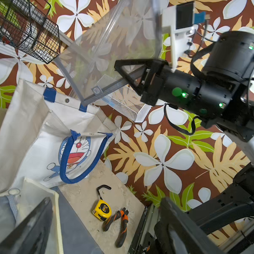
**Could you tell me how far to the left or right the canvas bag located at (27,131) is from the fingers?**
left 0.194 metres

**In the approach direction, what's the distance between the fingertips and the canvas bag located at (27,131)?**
approximately 0.243 metres

